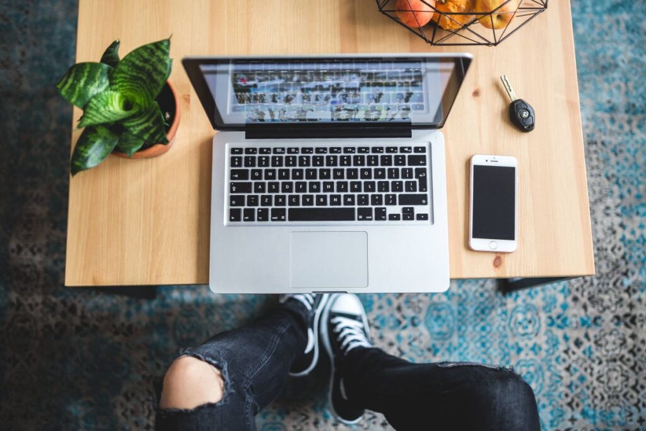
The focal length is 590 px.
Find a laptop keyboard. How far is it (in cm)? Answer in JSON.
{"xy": [327, 183], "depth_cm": 84.1}
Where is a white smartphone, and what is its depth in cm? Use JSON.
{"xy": [493, 204], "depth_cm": 85.1}
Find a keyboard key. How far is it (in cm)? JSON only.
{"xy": [322, 214], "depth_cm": 83.8}
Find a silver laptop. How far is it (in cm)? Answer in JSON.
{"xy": [327, 171], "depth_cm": 84.2}
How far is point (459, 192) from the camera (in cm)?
85.7
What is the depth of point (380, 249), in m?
0.833
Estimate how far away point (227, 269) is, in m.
0.831
